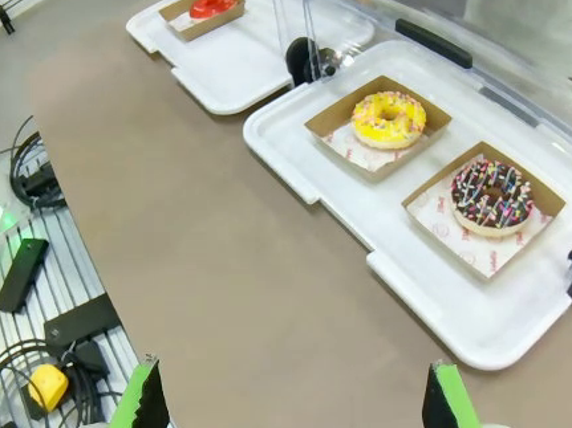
Would you say the cardboard box located at (485, 255) or the yellow donut located at (390, 119) is farther from the camera?
A. the cardboard box
B. the yellow donut
=> B
